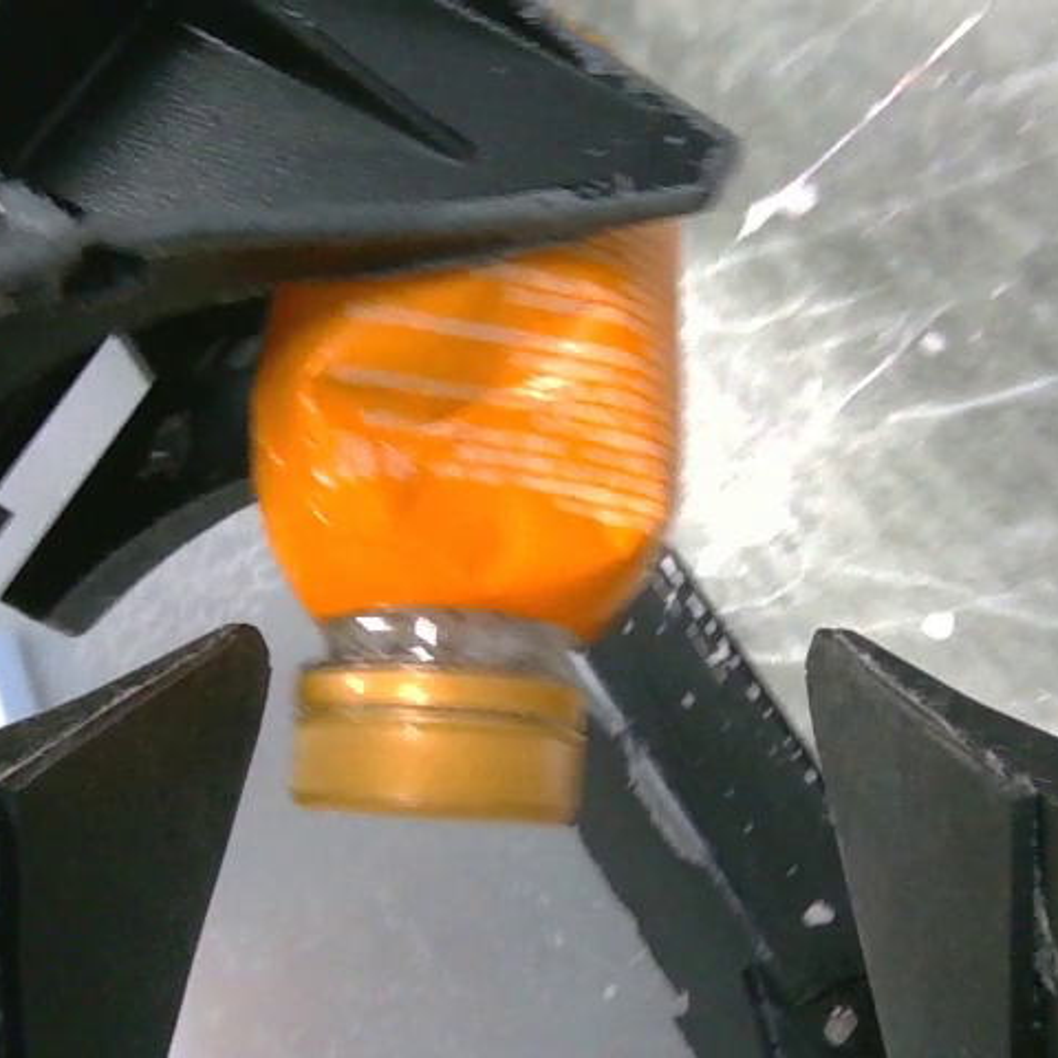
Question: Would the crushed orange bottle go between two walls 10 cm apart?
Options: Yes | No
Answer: Yes

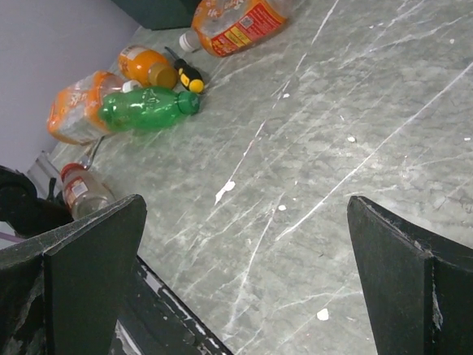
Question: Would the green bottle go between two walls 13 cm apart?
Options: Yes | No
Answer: Yes

